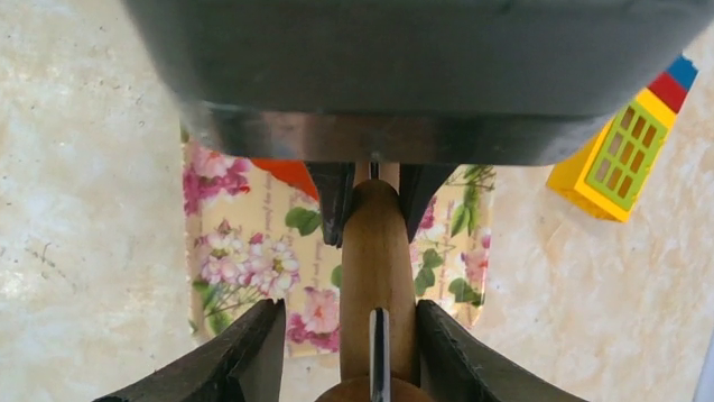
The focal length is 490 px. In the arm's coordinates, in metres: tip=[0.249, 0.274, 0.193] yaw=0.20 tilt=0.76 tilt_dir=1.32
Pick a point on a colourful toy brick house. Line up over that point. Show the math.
Colourful toy brick house: at (599, 179)
Where the gripper would land: (347, 310)
Gap right in the image: about 0.260 m
Gap up in the image: about 0.027 m
Image right, in the arm's axes = (cos(yaw), sin(yaw)) = (cos(0.20), sin(0.20)) = (0.980, 0.199)
Image up, in the arm's axes = (-sin(yaw), cos(yaw)) = (-0.199, 0.980)
Move = gap right * image right + gap up * image up = 0.260 * (0.980, 0.199) + 0.027 * (-0.199, 0.980) = (0.249, 0.078) m
Goal = tip + move = (0.249, 0.274) + (0.249, 0.078) = (0.498, 0.352) m
Distance to move = sqrt(0.249^2 + 0.078^2) = 0.261 m
Lined up to begin with (within 0.02 m)? 0.261 >= 0.02, so no
